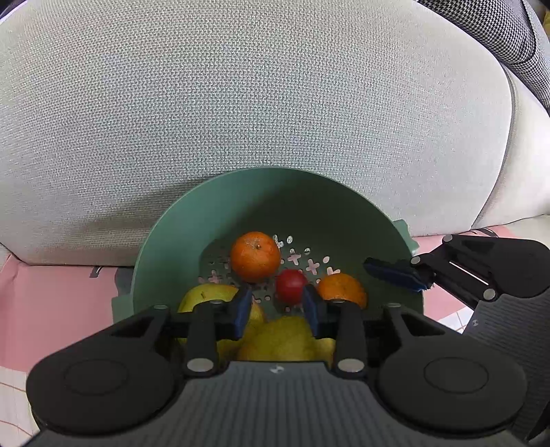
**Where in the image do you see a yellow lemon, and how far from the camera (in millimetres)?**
(x=282, y=339), 127 millimeters

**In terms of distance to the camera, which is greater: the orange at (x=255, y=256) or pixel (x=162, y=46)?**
the orange at (x=255, y=256)

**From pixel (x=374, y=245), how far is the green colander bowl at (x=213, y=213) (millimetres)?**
roughly 137 millimeters

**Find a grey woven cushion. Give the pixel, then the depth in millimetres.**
(x=258, y=103), 178 millimeters

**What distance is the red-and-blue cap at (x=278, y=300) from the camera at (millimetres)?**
I don't see a red-and-blue cap.

